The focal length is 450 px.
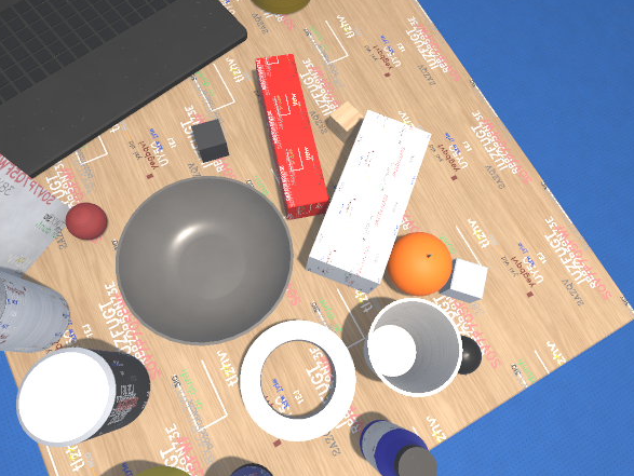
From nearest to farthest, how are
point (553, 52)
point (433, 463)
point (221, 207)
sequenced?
point (433, 463) → point (221, 207) → point (553, 52)

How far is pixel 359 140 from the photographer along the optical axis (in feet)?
1.597

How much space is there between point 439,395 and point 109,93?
1.665 ft

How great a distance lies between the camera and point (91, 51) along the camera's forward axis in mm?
550

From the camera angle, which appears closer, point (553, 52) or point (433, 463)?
point (433, 463)

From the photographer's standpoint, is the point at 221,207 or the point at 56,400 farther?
the point at 221,207

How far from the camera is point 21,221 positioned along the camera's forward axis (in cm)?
43.2

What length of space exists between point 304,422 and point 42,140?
0.421m

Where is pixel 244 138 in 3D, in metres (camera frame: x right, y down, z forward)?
(-0.087, -0.120, 0.547)

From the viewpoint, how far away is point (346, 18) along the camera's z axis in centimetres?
60.9

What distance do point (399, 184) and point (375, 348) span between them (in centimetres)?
17.6

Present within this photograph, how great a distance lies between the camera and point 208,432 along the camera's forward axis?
453mm

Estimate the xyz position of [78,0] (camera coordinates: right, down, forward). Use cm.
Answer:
(-29.9, -29.8, 56.8)

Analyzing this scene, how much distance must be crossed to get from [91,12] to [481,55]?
4.891 ft

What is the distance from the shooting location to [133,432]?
1.470 feet

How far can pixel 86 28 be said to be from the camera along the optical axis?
558 millimetres

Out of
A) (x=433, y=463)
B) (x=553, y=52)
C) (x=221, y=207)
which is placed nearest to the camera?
(x=433, y=463)

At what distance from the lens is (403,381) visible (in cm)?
44.8

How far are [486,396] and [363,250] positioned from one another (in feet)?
0.685

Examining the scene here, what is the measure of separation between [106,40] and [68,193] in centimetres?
19.8

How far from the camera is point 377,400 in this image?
0.474 m

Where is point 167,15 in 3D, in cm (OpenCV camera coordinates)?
(-18.8, -28.1, 57.3)
